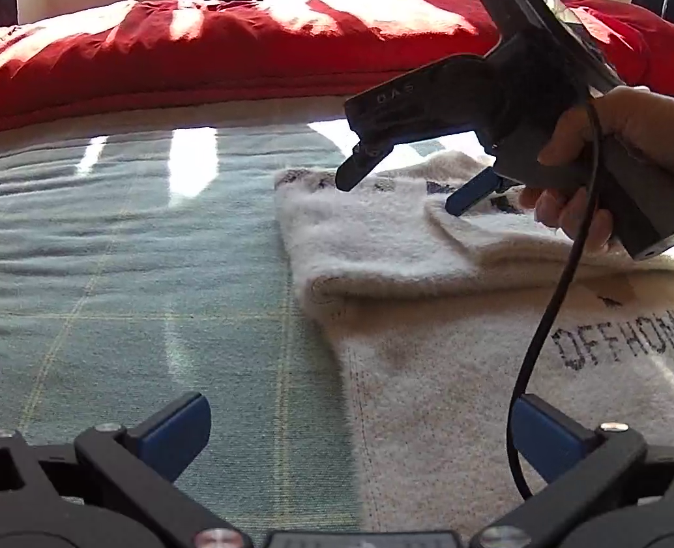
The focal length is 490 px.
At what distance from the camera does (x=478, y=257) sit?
1.072 ft

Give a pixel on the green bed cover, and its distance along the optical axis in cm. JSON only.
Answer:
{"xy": [74, 301], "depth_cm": 33.3}

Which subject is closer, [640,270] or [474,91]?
[474,91]

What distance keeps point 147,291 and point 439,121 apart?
0.781 feet

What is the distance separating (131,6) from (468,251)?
928mm

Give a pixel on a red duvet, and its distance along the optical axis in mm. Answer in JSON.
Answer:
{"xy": [237, 46], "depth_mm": 695}

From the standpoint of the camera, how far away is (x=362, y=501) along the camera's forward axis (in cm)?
20.3

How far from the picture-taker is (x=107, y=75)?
2.249 ft

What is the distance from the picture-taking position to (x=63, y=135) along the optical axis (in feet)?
2.075

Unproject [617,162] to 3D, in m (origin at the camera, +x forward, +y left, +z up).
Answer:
(0.204, -0.135, 0.055)

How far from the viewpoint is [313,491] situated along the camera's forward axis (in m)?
0.222

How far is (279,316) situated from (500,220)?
19.9 cm

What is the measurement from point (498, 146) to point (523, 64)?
0.179ft

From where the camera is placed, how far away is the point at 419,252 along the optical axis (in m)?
0.346

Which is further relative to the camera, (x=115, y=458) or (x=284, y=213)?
(x=284, y=213)

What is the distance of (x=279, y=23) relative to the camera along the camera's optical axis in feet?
2.356

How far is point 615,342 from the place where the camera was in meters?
0.289

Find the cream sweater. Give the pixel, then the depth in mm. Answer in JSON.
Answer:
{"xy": [596, 385], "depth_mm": 259}

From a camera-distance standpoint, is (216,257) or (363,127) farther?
(216,257)

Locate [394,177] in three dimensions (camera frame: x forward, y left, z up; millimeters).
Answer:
(454, -54, 91)
